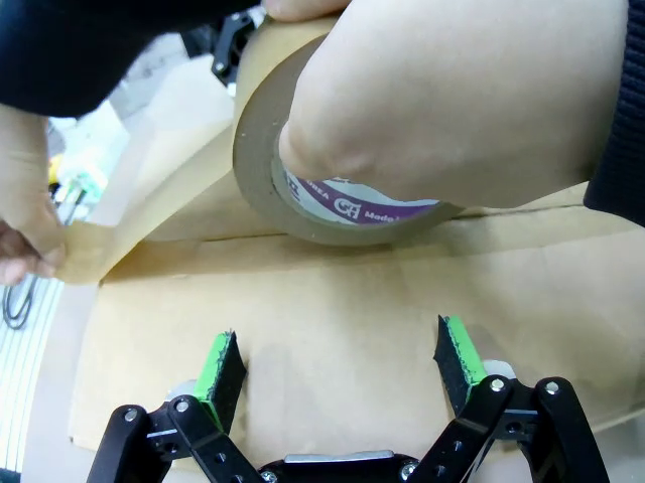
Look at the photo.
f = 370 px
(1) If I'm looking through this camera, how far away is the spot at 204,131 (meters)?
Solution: I'd estimate 0.457 m.
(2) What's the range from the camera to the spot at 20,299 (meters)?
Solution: Roughly 0.511 m.
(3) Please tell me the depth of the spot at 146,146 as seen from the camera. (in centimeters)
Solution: The camera is 45.9 cm from the spot at 146,146.
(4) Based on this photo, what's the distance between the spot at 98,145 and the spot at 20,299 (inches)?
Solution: 12.7 in or so.
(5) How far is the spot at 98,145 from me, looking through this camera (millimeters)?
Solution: It's roughly 545 mm from the lens.
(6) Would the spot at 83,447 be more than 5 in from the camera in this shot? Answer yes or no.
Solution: yes
